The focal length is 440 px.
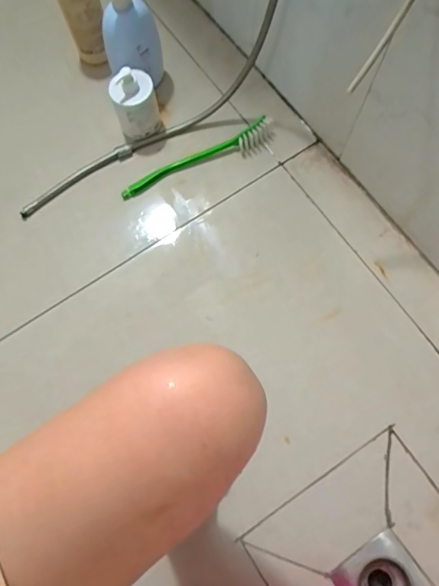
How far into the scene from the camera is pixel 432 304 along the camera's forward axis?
0.801m

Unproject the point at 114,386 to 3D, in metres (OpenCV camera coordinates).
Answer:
(-0.076, 0.067, 0.320)

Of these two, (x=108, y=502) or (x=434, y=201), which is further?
(x=434, y=201)

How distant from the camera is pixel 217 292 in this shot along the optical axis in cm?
82.2

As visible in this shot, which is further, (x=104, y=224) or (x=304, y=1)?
(x=104, y=224)

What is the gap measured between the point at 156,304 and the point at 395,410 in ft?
1.491

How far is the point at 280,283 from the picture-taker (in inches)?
31.82

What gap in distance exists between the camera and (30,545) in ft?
0.987

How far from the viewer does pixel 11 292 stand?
106.4 centimetres

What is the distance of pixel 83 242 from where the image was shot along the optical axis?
96.3cm

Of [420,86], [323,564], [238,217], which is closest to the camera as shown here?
[420,86]

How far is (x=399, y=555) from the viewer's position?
71.6 centimetres

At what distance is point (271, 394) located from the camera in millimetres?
768

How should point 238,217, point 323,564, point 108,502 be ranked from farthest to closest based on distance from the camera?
point 238,217 > point 323,564 > point 108,502

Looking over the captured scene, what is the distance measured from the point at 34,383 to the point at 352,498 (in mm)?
593

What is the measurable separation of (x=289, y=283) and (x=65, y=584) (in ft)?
1.948

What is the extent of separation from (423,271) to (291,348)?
0.287 meters

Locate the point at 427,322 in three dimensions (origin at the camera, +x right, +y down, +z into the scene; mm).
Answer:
(368, 51, 797)

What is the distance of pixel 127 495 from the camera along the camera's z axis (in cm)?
28.9

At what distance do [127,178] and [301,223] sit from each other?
362 mm

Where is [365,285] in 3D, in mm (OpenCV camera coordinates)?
(264, -14, 809)

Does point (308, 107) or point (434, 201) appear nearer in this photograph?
point (434, 201)

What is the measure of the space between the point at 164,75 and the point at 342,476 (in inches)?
33.37
